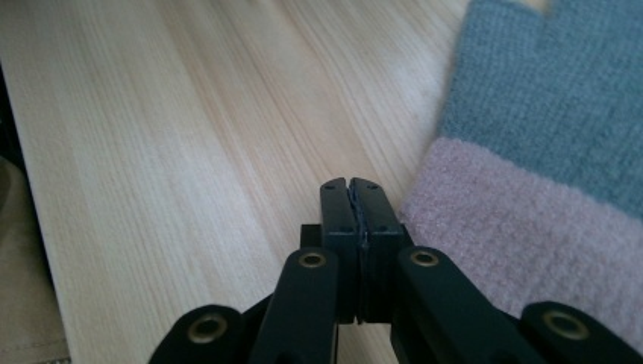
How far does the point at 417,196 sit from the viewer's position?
0.095 m

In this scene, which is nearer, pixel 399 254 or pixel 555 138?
pixel 399 254

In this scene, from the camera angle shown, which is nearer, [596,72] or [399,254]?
[399,254]

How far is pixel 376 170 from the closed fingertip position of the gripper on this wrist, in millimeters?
19

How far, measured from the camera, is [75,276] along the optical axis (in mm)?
128

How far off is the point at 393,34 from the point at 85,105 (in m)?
0.142

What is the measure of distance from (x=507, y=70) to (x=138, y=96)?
0.154 m

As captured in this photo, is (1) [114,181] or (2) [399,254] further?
(1) [114,181]

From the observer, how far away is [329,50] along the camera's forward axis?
14.1cm

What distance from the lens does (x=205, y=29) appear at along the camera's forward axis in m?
0.154

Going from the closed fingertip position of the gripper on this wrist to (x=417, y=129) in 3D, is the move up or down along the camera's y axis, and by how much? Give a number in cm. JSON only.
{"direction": "up", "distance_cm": 2.6}

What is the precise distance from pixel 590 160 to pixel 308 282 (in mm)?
108

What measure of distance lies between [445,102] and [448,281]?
83 mm

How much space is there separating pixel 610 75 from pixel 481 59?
0.146 ft

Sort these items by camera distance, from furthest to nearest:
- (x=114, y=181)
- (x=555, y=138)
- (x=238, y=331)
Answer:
(x=114, y=181) > (x=555, y=138) > (x=238, y=331)

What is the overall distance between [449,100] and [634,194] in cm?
6.6

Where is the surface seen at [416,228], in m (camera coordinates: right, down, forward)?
(0.027, 0.013, 0.092)

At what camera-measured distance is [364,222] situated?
8.0 centimetres

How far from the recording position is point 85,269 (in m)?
0.128

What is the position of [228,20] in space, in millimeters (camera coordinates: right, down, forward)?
(-43, -76, 154)

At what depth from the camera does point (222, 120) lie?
139 millimetres

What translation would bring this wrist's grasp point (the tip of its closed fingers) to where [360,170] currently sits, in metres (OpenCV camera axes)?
(0.006, -0.011, 0.012)

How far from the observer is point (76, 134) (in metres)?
0.147

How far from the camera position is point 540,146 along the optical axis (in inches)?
4.49

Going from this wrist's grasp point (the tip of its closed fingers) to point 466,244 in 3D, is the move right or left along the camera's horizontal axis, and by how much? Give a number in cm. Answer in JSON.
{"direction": "right", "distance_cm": 3.1}

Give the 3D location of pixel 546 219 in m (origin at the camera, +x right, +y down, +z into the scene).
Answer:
(0.074, 0.012, 0.107)

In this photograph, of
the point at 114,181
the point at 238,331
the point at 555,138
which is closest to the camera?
the point at 238,331
